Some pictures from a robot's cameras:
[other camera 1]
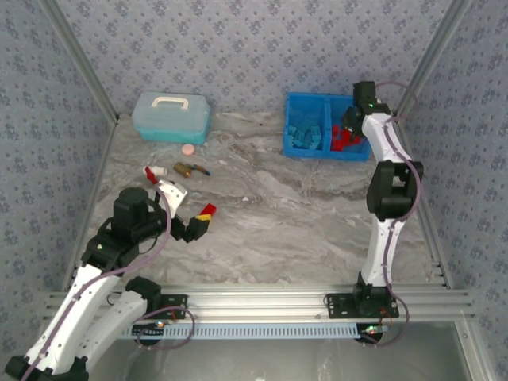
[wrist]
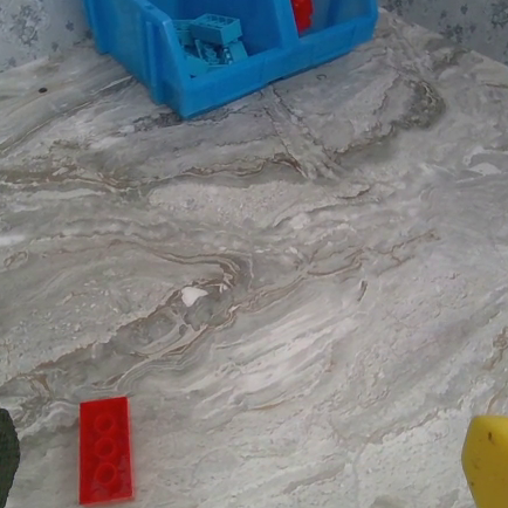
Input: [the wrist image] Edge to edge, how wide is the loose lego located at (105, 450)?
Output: Something like 3.4 cm.
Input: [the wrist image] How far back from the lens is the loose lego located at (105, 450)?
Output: Depth: 29.6 cm.
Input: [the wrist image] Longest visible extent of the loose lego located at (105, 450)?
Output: I'd put the loose lego located at (105, 450) at 6.4 cm.
